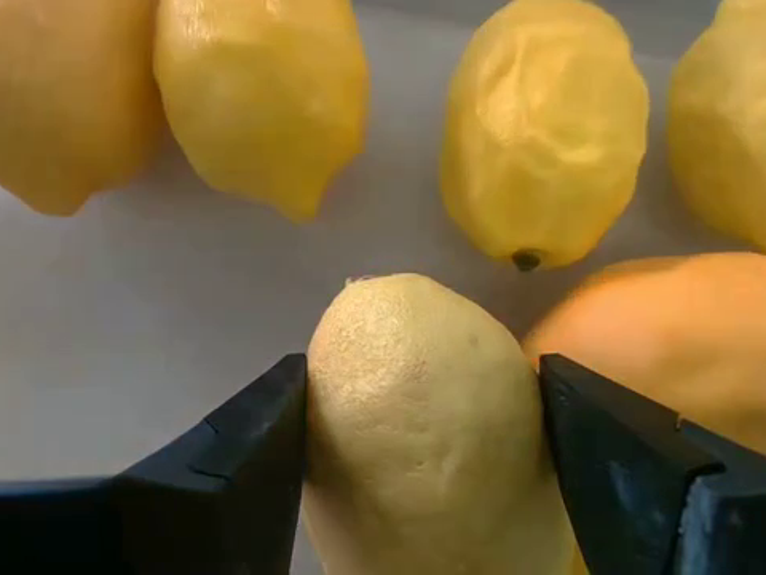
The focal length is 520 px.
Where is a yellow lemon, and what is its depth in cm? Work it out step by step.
Location: (259, 58)
Opposite edges: (166, 110), (366, 110)
Size in pixels = 366 - 166 = 200 px
Physical size ≈ 4.5 cm
Depth = focal length × physical size / size in pixels = 520 × 4.5 / 200 = 11.7 cm
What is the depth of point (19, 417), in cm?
14.6
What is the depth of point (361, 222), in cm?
15.5
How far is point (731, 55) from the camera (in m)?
0.119
